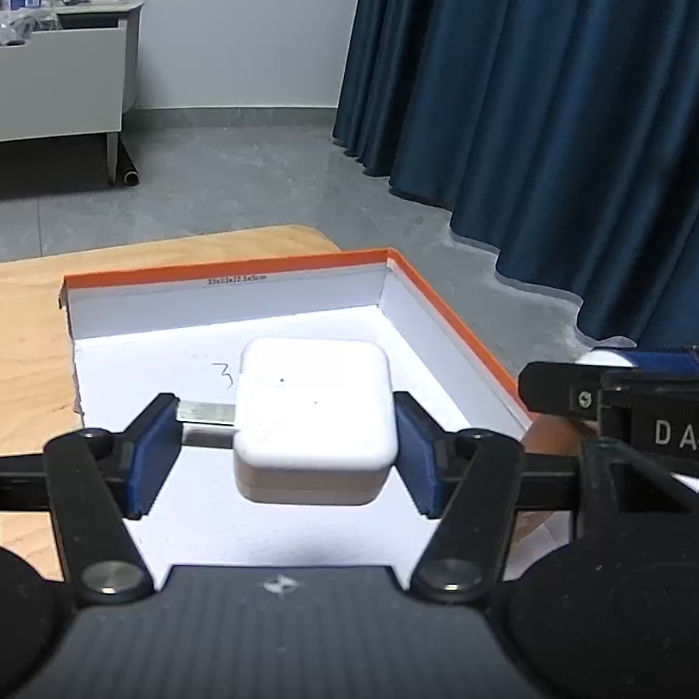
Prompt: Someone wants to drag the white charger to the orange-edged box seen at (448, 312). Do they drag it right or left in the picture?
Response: right

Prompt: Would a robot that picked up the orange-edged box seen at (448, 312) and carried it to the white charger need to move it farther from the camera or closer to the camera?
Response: closer

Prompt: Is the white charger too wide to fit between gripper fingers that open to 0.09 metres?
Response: no

